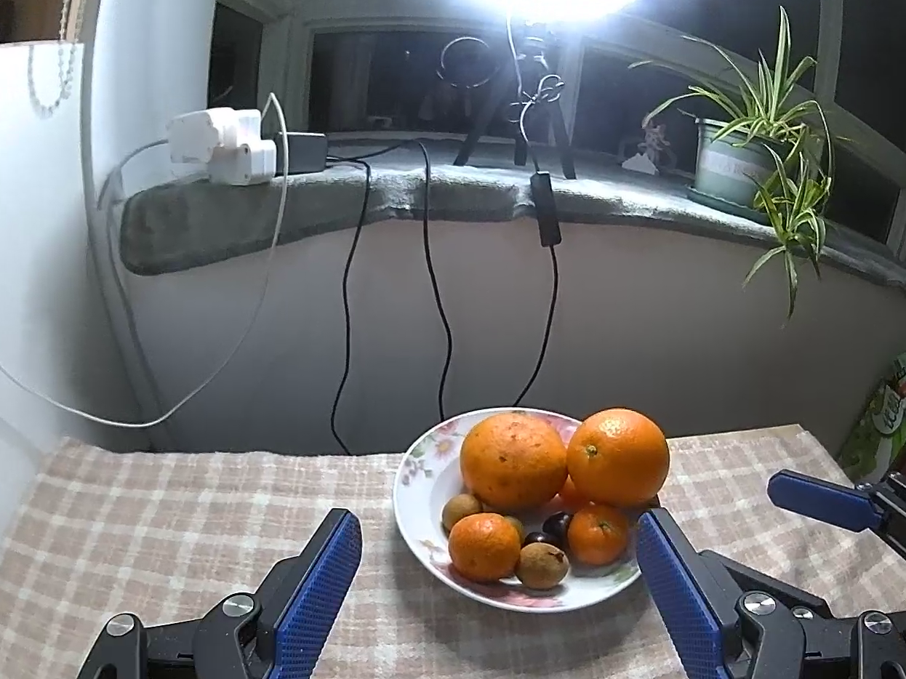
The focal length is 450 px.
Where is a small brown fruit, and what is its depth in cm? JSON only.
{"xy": [542, 567], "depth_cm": 22.9}
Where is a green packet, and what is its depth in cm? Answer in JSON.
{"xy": [877, 449], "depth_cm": 60.5}
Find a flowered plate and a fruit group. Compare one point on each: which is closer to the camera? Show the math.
Flowered plate: at (428, 478), depth ≈ 30.0 cm
Fruit group: at (618, 456), depth ≈ 24.9 cm
Depths: 24.9 < 30.0
Closer to the camera: fruit group
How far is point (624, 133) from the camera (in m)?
0.97
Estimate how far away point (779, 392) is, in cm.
57.3
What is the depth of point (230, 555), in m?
0.24
